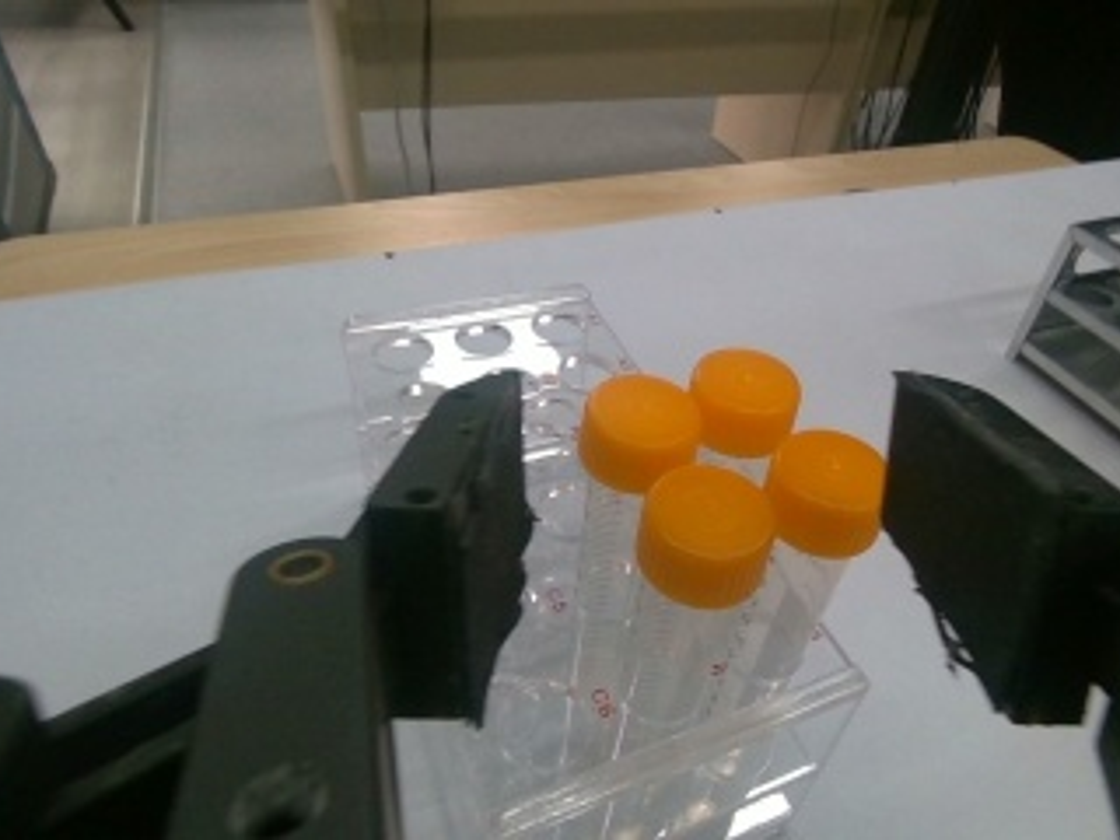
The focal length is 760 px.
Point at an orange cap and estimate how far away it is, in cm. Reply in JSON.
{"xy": [705, 544], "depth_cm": 11.2}
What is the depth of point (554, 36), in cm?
147.5
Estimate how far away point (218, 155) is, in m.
2.052
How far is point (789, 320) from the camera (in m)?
0.385
